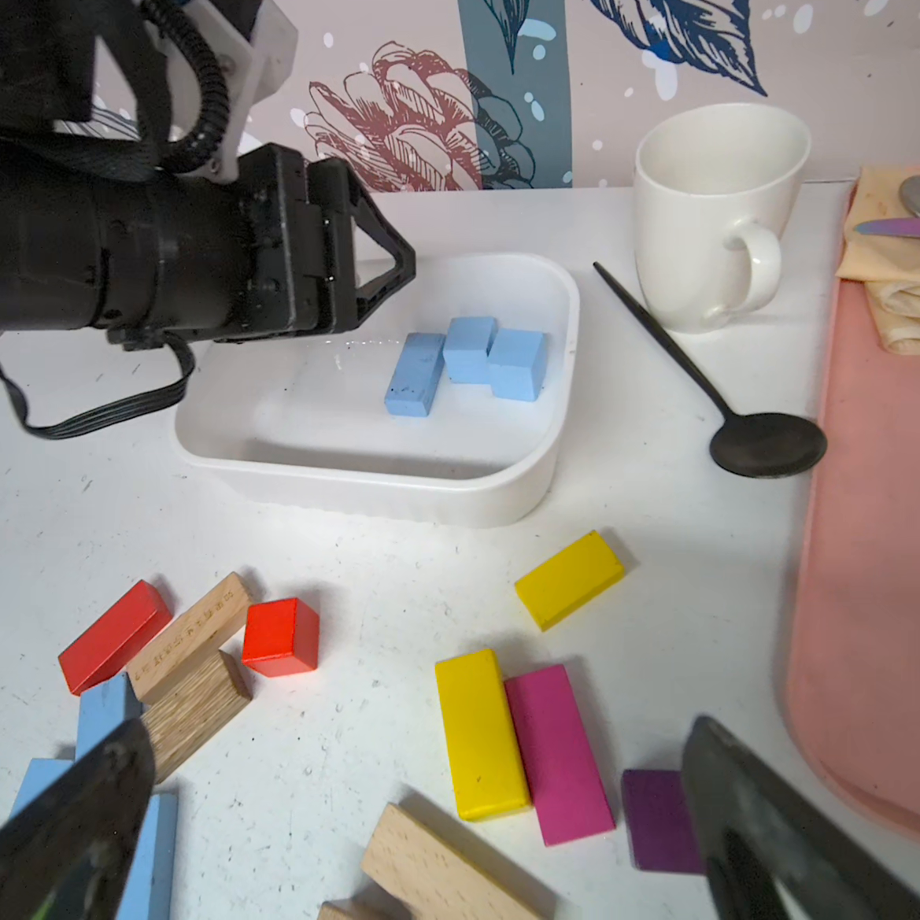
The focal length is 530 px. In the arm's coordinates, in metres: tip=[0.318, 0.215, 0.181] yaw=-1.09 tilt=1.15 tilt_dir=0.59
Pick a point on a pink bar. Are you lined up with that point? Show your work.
Pink bar: pixel (558, 751)
Where the gripper would land if lowered straight down: (516, 834)
Gap right in the picture ≈ 0.022 m
Gap up in the picture ≈ 0.026 m
Picture right, in the arm's axes = (cos(yaw), sin(yaw)) = (cos(-1.09), sin(-1.09)) = (0.462, -0.887)
Picture up, in the arm's axes = (-sin(yaw), cos(yaw)) = (0.887, 0.462)
Move = gap right * picture right + gap up * picture up = 0.022 * (0.462, -0.887) + 0.026 * (0.887, 0.462) = (0.033, -0.008) m
Goal = tip + move = (0.318, 0.215) + (0.033, -0.008) = (0.351, 0.207) m
Distance to move = sqrt(0.033^2 + (-0.008)^2) = 0.034 m
Lined up (within 0.02 m)? 0.034 >= 0.02, so no
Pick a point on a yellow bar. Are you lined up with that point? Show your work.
Yellow bar: pixel (481, 733)
Where the gripper would land if lowered straight down: (516, 834)
Gap right in the picture ≈ -0.008 m
Gap up in the picture ≈ 0.031 m
Picture right, in the arm's axes = (cos(yaw), sin(yaw)) = (cos(-1.09), sin(-1.09)) = (0.462, -0.887)
Picture up, in the arm's axes = (-sin(yaw), cos(yaw)) = (0.887, 0.462)
Move = gap right * picture right + gap up * picture up = -0.008 * (0.462, -0.887) + 0.031 * (0.887, 0.462) = (0.024, 0.021) m
Goal = tip + move = (0.318, 0.215) + (0.024, 0.021) = (0.342, 0.236) m
Distance to move = sqrt(0.024^2 + 0.021^2) = 0.032 m
Lined up (within 0.02 m)? 0.032 >= 0.02, so no
